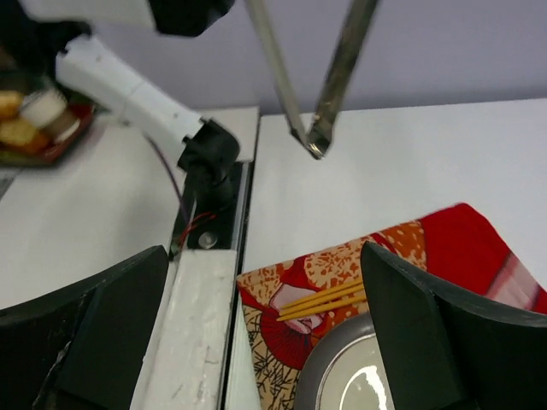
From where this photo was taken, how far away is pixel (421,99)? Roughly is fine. 29 inches
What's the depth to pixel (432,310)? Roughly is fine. 3 inches
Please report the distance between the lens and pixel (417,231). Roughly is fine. 20 inches
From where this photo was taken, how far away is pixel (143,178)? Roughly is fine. 26 inches
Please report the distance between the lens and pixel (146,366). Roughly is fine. 17 inches
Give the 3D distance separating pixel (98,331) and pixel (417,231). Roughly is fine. 19 inches
